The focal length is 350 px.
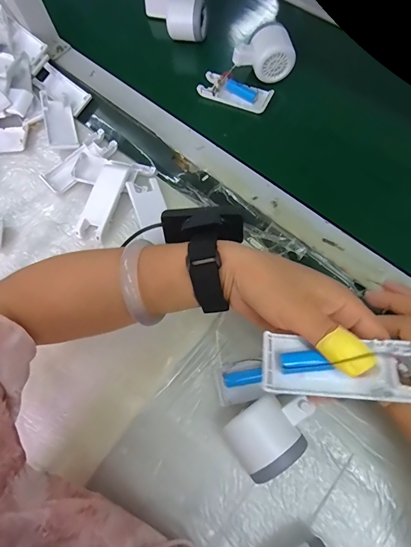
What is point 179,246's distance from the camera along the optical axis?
0.272 meters

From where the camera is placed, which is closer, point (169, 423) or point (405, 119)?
point (169, 423)

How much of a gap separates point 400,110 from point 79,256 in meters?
0.441

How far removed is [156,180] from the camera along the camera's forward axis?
434 millimetres

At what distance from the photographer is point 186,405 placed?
35.4 centimetres

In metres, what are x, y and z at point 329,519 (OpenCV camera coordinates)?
(0.110, 0.220, 0.308)

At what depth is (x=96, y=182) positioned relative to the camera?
433mm

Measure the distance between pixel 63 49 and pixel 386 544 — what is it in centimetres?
76.0

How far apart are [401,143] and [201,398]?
0.414 metres

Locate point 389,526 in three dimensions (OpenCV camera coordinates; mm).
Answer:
(161, 222, 302)

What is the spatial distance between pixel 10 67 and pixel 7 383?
0.465 m

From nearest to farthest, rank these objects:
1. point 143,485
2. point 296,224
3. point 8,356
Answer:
point 8,356 < point 143,485 < point 296,224

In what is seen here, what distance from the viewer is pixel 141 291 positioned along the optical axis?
0.883 ft

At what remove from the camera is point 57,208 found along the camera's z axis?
1.453 ft

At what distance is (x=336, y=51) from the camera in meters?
0.448

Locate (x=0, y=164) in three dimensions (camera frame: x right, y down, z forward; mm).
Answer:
(-281, -150, 473)

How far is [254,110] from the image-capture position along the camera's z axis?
1.620ft

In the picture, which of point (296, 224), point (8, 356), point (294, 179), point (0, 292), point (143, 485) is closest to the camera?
point (8, 356)

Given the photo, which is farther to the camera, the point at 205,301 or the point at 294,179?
the point at 294,179

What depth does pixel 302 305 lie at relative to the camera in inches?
9.32

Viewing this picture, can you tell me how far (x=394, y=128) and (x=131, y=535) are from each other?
1.740 ft

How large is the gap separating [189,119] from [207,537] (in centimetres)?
50.3
